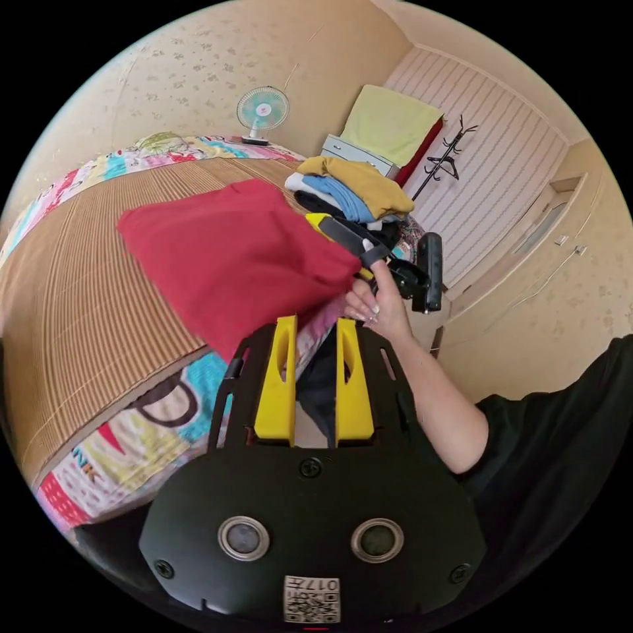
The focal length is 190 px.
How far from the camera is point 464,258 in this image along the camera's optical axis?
2.269 meters

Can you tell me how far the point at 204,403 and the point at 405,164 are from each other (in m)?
3.013

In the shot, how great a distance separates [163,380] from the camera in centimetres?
18.8

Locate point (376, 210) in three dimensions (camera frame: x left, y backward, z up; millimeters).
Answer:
(-201, -569, 393)

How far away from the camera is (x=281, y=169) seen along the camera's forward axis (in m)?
0.872

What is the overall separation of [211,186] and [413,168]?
282.1 centimetres

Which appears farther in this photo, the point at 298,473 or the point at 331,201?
the point at 331,201

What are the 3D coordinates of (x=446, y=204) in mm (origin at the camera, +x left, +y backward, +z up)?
(-1852, -1990, 1705)

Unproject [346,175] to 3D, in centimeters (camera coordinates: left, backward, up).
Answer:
(-10.0, -55.2, 53.7)

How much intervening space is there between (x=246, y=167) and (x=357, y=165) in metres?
0.607

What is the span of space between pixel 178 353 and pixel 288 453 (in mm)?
247

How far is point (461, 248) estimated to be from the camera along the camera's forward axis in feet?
7.286

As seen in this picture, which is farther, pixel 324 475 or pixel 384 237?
pixel 384 237

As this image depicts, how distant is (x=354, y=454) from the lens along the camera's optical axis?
0.164 feet

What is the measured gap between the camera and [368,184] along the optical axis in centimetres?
54.8

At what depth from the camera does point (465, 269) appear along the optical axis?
2356mm

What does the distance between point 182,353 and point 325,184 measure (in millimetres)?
707

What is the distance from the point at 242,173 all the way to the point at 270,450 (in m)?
1.043

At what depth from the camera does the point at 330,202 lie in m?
0.618

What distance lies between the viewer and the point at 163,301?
240mm

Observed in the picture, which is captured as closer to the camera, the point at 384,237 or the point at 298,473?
the point at 298,473
